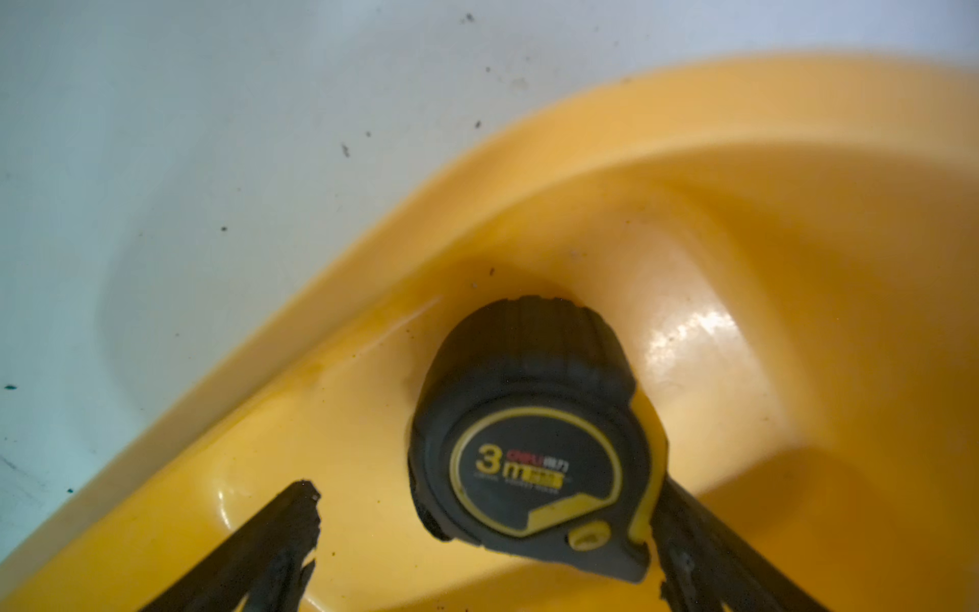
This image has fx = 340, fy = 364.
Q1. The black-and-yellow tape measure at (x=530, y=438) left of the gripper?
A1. nope

